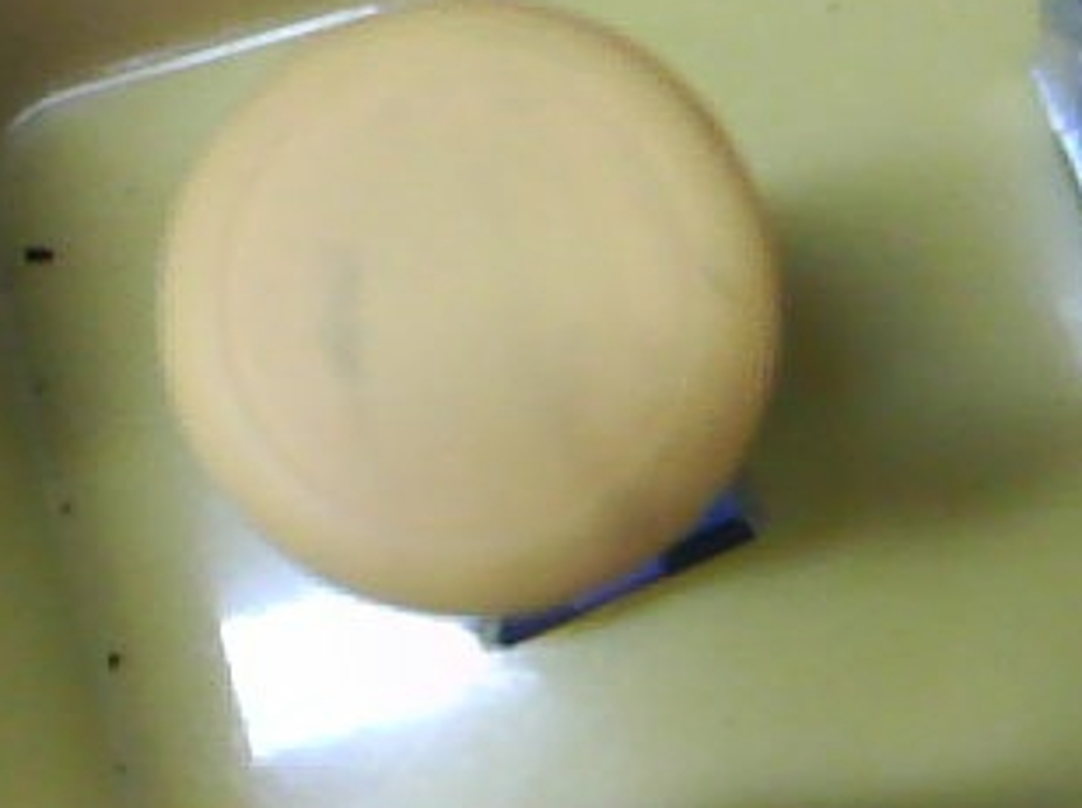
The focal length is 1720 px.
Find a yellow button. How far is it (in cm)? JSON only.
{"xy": [470, 299], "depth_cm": 10.3}
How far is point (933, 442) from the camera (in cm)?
17.3
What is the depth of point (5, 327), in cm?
18.2
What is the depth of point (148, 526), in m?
0.18
